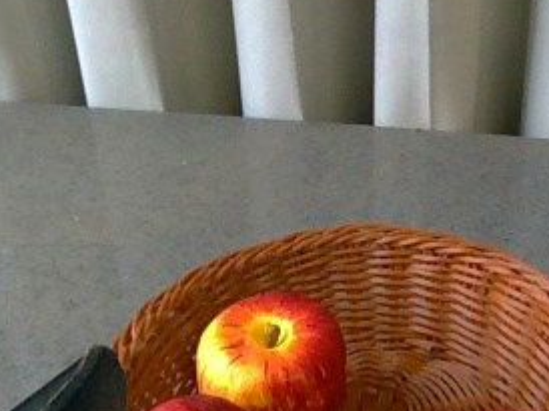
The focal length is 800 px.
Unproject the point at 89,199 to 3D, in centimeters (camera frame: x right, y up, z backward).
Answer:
(-13.9, 0.4, -63.1)

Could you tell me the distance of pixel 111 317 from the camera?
0.506m

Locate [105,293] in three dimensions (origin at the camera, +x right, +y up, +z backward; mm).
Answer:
(-107, -56, -527)

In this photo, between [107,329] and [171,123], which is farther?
[171,123]

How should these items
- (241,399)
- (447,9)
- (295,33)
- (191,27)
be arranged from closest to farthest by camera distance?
(241,399) → (447,9) → (295,33) → (191,27)

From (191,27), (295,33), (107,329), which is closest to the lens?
(107,329)

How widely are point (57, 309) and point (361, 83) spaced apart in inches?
13.62

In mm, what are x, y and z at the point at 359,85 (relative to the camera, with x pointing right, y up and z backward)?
(78, 109, -724)

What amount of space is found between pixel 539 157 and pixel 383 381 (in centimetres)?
30.8

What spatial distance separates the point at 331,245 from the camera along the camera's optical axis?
1.427ft

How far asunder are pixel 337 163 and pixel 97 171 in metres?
0.195

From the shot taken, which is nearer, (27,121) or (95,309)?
(95,309)

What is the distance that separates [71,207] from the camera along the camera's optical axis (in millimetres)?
621

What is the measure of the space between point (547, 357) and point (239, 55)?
0.429 meters

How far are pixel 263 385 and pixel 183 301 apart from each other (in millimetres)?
85

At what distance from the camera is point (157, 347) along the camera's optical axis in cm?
38.6

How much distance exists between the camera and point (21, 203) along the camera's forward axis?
0.632m

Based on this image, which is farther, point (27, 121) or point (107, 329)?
point (27, 121)

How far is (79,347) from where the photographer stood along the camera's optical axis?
1.590ft

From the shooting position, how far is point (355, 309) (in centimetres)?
44.2

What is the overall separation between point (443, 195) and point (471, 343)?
7.99 inches

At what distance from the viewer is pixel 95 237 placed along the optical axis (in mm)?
583

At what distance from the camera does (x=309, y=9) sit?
66.1cm
